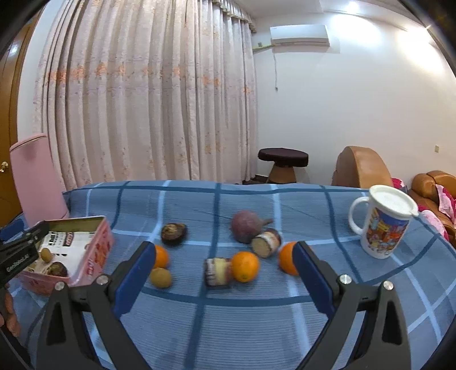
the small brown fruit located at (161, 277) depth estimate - 18 cm
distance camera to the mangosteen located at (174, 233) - 25 cm
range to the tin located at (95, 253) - 19 cm
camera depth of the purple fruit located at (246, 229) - 24 cm
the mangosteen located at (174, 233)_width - 4 cm
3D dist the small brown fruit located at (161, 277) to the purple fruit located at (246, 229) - 13 cm
